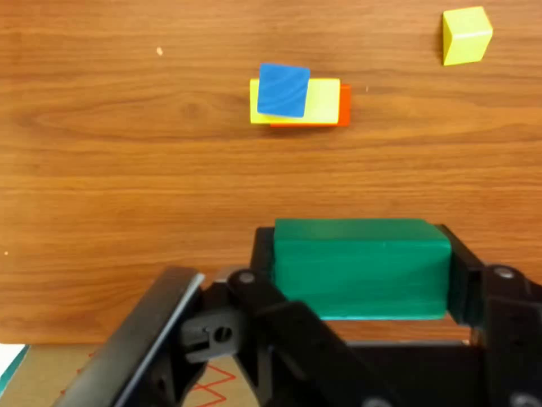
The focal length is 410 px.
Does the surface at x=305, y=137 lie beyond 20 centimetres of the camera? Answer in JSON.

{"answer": true}

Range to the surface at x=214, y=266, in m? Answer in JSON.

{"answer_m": 0.388}

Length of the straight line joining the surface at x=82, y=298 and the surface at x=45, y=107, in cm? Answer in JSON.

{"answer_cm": 17.9}

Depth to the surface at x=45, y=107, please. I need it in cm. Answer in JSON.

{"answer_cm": 34.9}

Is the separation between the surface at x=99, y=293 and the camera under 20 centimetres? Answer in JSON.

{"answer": false}

